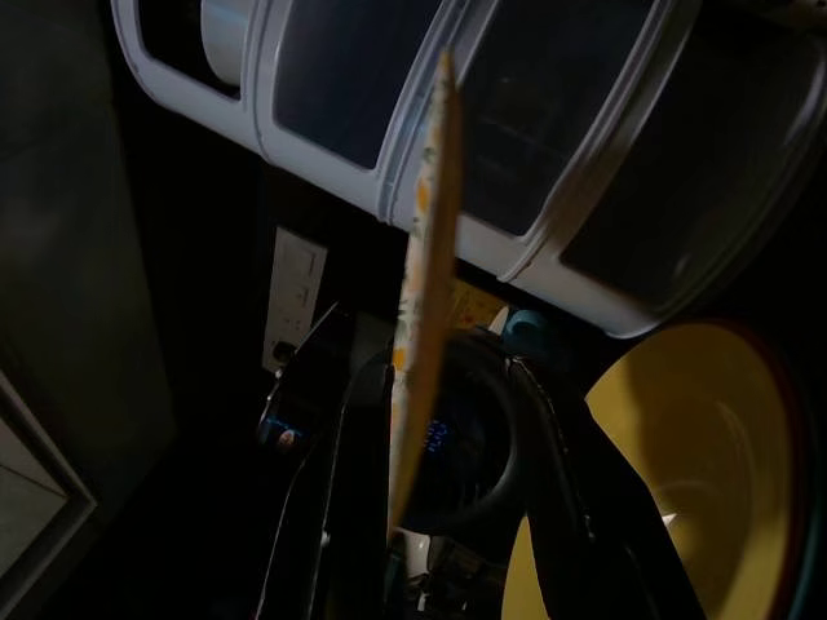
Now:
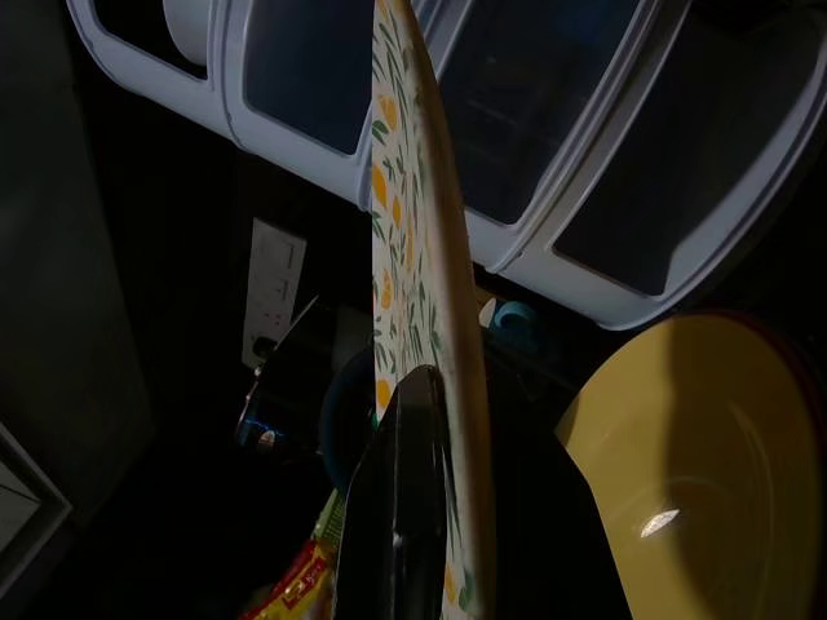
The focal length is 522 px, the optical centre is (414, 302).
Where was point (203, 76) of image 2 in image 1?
[236, 97]
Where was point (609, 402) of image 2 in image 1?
[613, 406]
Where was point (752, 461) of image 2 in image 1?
[738, 459]
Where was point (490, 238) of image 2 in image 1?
[500, 248]
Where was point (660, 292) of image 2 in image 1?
[664, 302]
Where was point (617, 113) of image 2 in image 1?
[621, 132]
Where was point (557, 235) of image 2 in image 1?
[565, 246]
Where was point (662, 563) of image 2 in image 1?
hidden
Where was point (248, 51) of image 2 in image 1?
[278, 73]
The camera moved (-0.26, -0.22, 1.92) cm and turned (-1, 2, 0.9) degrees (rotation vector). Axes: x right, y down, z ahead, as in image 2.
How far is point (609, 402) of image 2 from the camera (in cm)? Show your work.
In image 1: (613, 406)
Lens distortion: small
Corrected for the turn = (613, 406) rotated by (1, -2, -0.9) degrees = (593, 392)
Parallax in x = 593 − 609 = -16 px
Pixels from centre = 593 − 414 = 179 px
Depth = (focal length × move right − pixels from centre × move ahead) ÷ parallax = (522 × (-0.26) − 179 × 1.92) ÷ (-16) = (-135.72 − 343.68) ÷ (-16) = -479.4 ÷ (-16) = 30.0 cm
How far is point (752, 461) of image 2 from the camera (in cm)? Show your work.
In image 1: (738, 459)
Lens distortion: small
Corrected for the turn = (738, 459) rotated by (1, -2, -0.9) degrees = (714, 441)
Parallax in x = 714 − 752 = -38 px
Pixels from centre = 714 − 414 = 300 px
Depth = (focal length × move right − pixels from centre × move ahead) ÷ parallax = (522 × (-0.26) − 300 × 1.92) ÷ (-38) = (-135.72 − 576) ÷ (-38) = -711.72 ÷ (-38) = 18.7 cm
